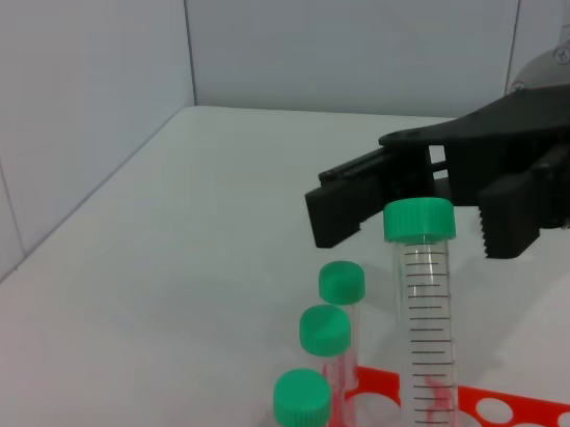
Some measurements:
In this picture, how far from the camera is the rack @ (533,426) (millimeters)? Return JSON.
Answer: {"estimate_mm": 299}
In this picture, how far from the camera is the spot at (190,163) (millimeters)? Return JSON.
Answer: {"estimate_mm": 665}
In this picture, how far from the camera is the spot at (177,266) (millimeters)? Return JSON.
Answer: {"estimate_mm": 499}
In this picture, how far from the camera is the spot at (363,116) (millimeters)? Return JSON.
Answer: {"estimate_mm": 775}
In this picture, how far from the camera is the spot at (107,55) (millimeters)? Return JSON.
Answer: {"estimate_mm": 599}
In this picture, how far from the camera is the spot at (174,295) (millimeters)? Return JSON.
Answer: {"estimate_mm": 467}
